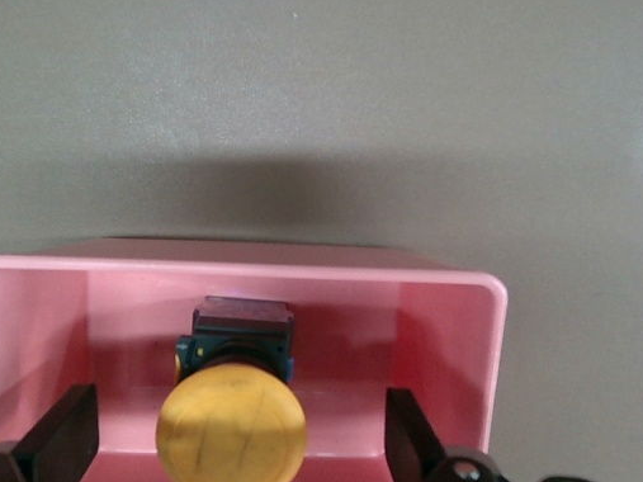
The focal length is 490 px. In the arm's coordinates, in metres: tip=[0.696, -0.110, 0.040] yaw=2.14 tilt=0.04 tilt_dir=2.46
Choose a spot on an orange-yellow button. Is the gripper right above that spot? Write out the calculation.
Orange-yellow button: pixel (231, 442)
Going straight down, the gripper lands at: (246, 400)
Error right in the image ≈ -0.003 m
Error up in the image ≈ 0.008 m (as if seen from straight overhead; perspective puts the point's pixel below the landing spot)
Image right, in the arm's axes = (cos(yaw), sin(yaw)) = (cos(2.14), sin(2.14)) = (-0.539, 0.842)
Image up, in the arm's axes = (-sin(yaw), cos(yaw)) = (-0.842, -0.539)
Move = error right × image right + error up × image up = -0.003 × (-0.539, 0.842) + 0.008 × (-0.842, -0.539) = (-0.005, -0.007) m
Target = tip + move = (0.696, -0.110) + (-0.005, -0.007) = (0.691, -0.117) m
Length of the move = √((-0.005)² + (-0.007)²) = 0.009 m
Lined up (within 0.02 m)? 0.009 < 0.02, so yes
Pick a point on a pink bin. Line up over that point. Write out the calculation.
Pink bin: pixel (237, 264)
Going straight down, the gripper lands at: (246, 400)
Error right in the image ≈ -0.001 m
Error up in the image ≈ 0.050 m
Image right, in the arm's axes = (cos(yaw), sin(yaw)) = (cos(2.14), sin(2.14)) = (-0.539, 0.842)
Image up, in the arm's axes = (-sin(yaw), cos(yaw)) = (-0.842, -0.539)
Move = error right × image right + error up × image up = -0.001 × (-0.539, 0.842) + 0.050 × (-0.842, -0.539) = (-0.042, -0.028) m
Target = tip + move = (0.696, -0.110) + (-0.042, -0.028) = (0.654, -0.138) m
Length of the move = √((-0.042)² + (-0.028)²) = 0.050 m
Lined up before moving (within 0.02 m)? 0.050 ≥ 0.02, so no
